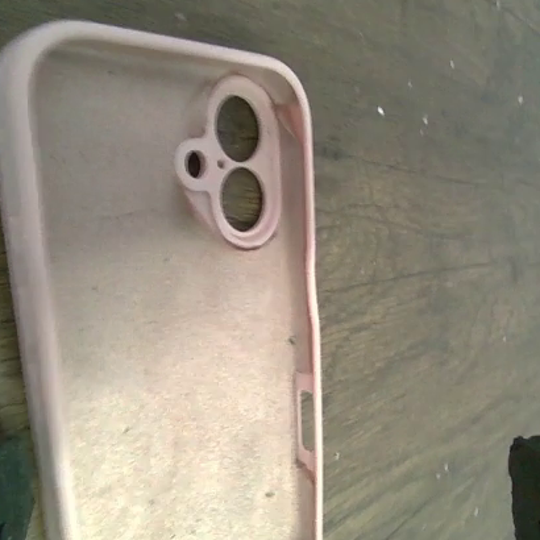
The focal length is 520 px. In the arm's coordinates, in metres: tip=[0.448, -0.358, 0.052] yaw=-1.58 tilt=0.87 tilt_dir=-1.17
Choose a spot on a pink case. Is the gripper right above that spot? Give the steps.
Pink case: pixel (167, 323)
Spot straight below the gripper: (156, 419)
Gap right in the image ≈ 0.005 m
Gap up in the image ≈ 0.022 m
Image right, in the arm's axes = (cos(yaw), sin(yaw)) = (cos(-1.58), sin(-1.58)) = (-0.009, -1.000)
Image up, in the arm's axes = (-sin(yaw), cos(yaw)) = (1.000, -0.009)
Move = gap right * image right + gap up * image up = 0.005 * (-0.009, -1.000) + 0.022 * (1.000, -0.009) = (0.022, -0.005) m
New position = tip + move = (0.448, -0.358) + (0.022, -0.005) = (0.470, -0.363) m
Distance to move = sqrt(0.022^2 + (-0.005)^2) = 0.023 m
Lined up (within 0.02 m)? 0.023 >= 0.02, so no
